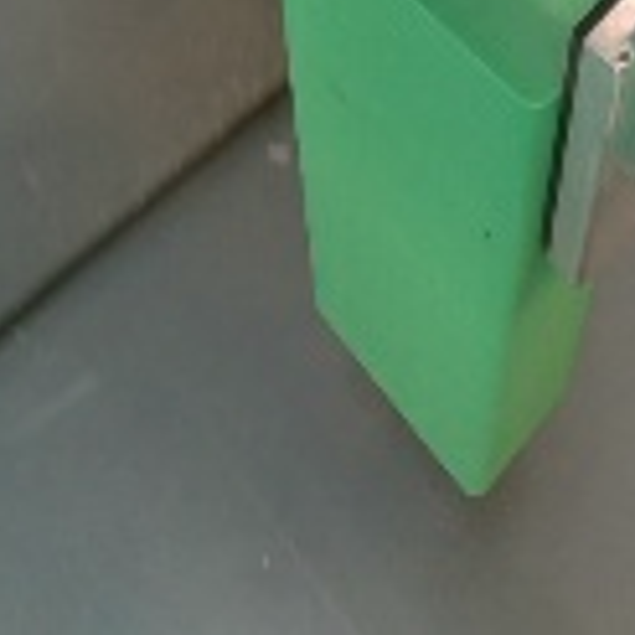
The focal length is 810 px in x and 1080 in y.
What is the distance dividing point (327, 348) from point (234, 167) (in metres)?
0.07

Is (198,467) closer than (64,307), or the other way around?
(198,467)

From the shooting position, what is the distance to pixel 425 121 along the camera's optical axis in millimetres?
129

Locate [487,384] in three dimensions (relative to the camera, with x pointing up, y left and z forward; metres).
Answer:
(-0.010, -0.034, 0.157)

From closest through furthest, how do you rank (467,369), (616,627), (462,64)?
(462,64) < (467,369) < (616,627)

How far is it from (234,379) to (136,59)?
8.7 cm

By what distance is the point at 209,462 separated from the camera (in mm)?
245

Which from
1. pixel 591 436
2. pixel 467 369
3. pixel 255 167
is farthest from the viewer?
pixel 255 167

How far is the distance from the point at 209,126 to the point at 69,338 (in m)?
0.07

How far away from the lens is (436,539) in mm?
226

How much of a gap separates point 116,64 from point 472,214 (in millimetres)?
173

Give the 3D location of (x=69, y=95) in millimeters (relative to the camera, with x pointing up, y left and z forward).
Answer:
(54, 79, 265)

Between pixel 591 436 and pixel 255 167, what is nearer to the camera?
pixel 591 436

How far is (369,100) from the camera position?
0.462 feet

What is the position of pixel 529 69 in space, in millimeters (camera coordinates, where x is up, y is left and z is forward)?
(26, -30, 109)

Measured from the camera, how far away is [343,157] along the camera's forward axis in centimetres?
15.9

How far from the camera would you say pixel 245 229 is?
27.8 cm

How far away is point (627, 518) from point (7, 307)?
0.19 metres

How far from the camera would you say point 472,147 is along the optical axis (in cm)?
12.2

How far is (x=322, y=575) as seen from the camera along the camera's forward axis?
0.743 feet

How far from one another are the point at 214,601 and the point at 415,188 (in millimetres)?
122

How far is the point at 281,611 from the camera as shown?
22.4 cm

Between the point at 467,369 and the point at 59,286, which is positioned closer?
the point at 467,369
